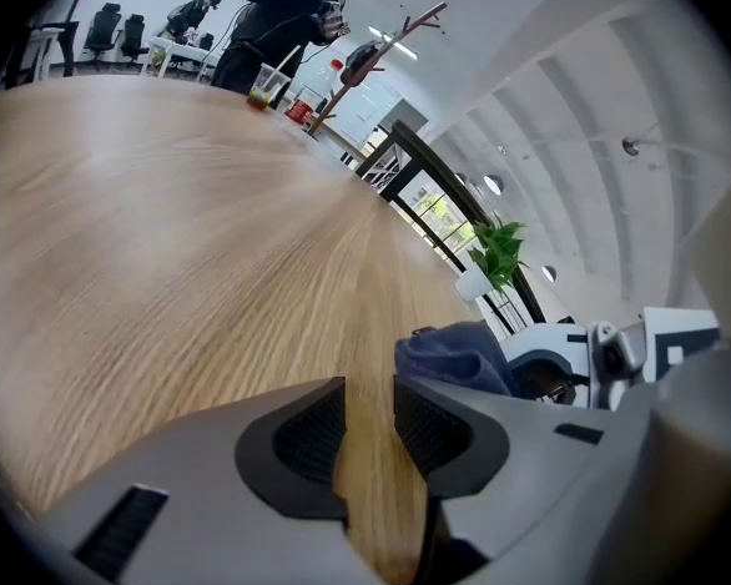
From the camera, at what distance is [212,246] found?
0.336 ft

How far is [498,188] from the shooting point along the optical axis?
3028 millimetres

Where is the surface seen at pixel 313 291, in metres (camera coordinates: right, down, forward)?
(-0.041, -0.001, 0.145)

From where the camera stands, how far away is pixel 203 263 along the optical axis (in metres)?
0.093

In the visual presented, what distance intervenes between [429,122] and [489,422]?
5.525 meters

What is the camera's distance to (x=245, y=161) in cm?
17.9

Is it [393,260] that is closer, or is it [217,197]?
[217,197]

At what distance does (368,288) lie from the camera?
203 mm

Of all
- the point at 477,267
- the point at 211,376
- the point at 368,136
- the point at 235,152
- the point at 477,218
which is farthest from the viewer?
the point at 368,136

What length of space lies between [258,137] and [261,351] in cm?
35.6

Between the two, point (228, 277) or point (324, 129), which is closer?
point (228, 277)

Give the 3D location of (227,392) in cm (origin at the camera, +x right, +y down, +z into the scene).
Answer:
(-6.3, 4.6, 7.0)

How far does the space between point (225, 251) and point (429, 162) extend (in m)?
0.778

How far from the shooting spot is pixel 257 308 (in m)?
0.105

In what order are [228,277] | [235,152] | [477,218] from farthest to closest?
[477,218] > [235,152] > [228,277]

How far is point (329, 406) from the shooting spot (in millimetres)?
84

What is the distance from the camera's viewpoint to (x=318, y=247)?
0.602 ft

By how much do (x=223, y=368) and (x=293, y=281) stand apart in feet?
0.255

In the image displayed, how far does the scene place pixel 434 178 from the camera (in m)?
0.659

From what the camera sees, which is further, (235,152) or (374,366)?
(235,152)

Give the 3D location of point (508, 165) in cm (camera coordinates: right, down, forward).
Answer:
(360.6, -322.0, 351.6)

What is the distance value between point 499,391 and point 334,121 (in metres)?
5.593

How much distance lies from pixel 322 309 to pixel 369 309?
55 mm
